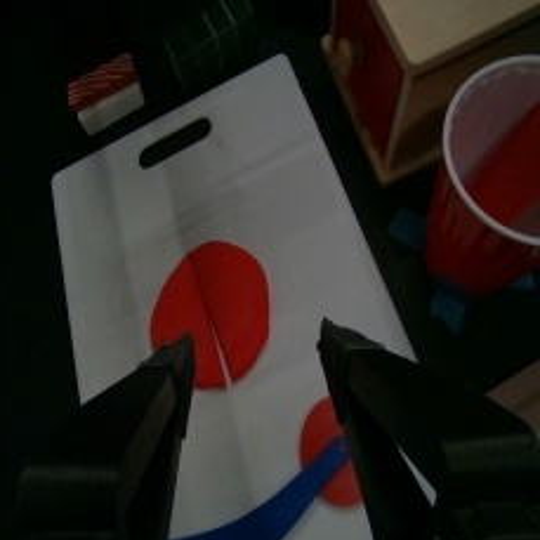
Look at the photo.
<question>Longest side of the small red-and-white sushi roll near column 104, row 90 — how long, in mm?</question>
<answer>Best guess, 80 millimeters.</answer>
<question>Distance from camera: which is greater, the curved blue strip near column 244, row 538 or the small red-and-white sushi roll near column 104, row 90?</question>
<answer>The farther one is the small red-and-white sushi roll.</answer>
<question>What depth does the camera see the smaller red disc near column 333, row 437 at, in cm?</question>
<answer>Depth: 29.8 centimeters.</answer>
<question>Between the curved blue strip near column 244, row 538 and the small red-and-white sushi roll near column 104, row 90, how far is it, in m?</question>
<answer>Estimated: 0.382 meters.</answer>
